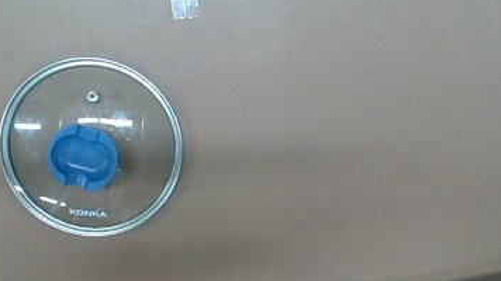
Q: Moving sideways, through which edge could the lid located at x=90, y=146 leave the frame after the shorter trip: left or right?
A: left
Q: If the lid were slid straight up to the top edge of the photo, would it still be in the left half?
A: yes
